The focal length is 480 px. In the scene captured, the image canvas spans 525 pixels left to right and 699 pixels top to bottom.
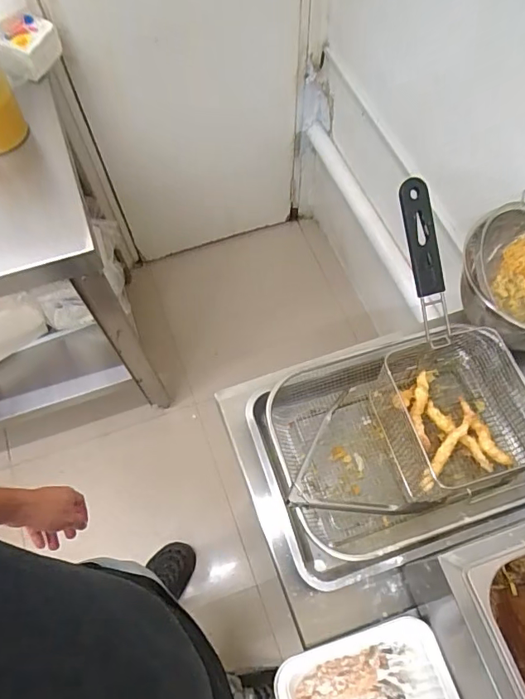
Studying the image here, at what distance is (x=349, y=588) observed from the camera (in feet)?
2.03

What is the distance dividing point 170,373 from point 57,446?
42.5 centimetres

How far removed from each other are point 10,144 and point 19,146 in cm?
2.3

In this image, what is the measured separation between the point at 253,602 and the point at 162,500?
40.1cm

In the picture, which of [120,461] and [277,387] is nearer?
[277,387]

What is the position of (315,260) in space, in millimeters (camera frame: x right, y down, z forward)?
(211, -339, 1914)

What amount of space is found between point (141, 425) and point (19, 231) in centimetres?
69.3

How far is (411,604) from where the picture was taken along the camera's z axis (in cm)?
59.4

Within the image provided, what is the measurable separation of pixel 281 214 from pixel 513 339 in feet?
4.27

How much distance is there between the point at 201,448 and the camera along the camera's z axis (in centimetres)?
153.4

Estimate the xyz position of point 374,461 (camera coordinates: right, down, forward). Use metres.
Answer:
(0.167, 0.167, 0.694)

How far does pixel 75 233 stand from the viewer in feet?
3.75

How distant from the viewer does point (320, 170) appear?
1695 millimetres

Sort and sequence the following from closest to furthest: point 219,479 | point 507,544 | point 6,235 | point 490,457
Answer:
point 507,544, point 490,457, point 6,235, point 219,479

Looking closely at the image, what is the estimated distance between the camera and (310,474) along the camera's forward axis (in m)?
0.68

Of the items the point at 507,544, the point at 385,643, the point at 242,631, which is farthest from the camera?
the point at 242,631

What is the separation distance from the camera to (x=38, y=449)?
60.57 inches

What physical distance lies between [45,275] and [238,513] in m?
0.85

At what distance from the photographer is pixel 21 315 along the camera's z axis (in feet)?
4.63

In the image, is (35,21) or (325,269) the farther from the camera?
(325,269)

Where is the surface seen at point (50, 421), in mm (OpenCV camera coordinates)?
(-683, 240, 1574)

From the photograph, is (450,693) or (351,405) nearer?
(450,693)

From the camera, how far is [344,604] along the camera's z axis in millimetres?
606
